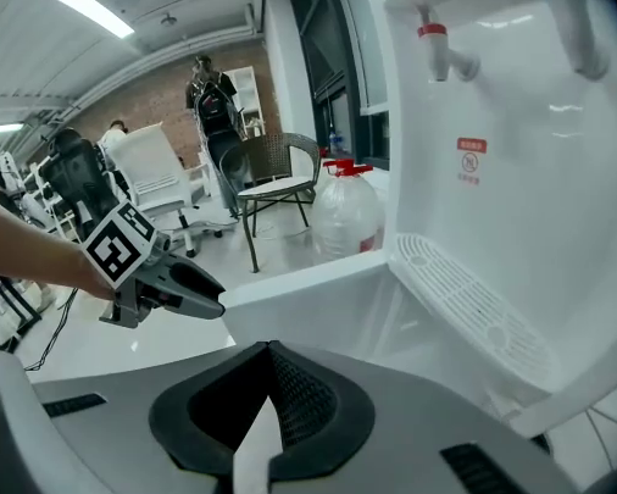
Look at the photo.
**Question:** Verify: point [376, 218] has smaller depth from the camera than point [206, 98]. Return a boolean.
**Answer:** true

**Question:** What's the distance from my viewpoint to point [284, 81]? Round it.
**Answer:** 166cm

**Question:** Point [157, 100] — depth? Round it.
**Answer:** 192cm

**Question:** Tell me how far it is between point [284, 81] and point [270, 105]. Round it.
**Answer:** 103cm

**Question:** Tell me if point [196, 136] is beyond 170cm from the camera. Return a boolean.
**Answer:** true

**Question:** Camera-to-point [270, 105] range? Round it.
**Answer:** 252cm

